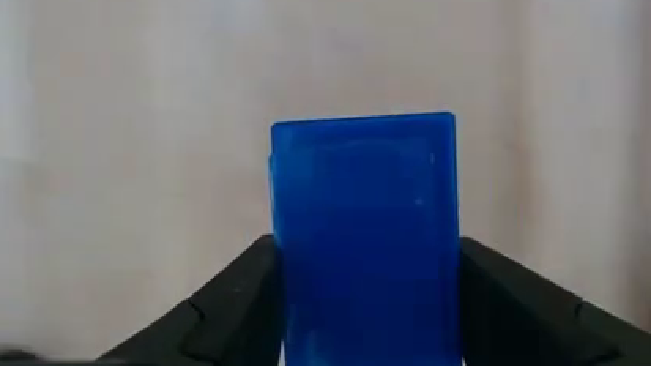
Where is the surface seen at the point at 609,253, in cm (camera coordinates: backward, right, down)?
(-20.0, 11.0, 2.7)

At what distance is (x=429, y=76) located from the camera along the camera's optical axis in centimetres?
19.1

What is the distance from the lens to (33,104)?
0.193 meters

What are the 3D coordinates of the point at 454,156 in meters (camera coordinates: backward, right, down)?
(-0.093, 0.023, -0.005)

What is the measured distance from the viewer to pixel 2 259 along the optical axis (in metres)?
0.202

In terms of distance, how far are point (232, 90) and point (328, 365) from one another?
125 millimetres

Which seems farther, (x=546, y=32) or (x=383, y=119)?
(x=546, y=32)

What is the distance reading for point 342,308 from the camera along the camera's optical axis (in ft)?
0.304

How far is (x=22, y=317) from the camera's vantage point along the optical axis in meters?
0.206

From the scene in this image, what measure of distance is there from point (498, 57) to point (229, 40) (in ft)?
0.331

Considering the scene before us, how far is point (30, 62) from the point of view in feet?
0.626

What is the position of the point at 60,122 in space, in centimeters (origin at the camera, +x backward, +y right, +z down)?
(-19.4, -10.2, -2.4)

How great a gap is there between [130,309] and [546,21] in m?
0.195

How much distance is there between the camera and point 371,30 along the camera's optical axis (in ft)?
0.619

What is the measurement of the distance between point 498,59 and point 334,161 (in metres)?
0.124

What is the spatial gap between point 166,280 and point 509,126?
14.6cm

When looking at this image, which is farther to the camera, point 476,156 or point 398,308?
point 476,156

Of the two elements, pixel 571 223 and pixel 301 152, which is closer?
pixel 301 152

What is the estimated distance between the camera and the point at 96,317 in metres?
0.205

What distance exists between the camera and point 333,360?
9.3 cm

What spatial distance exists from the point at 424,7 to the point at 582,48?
0.061 m
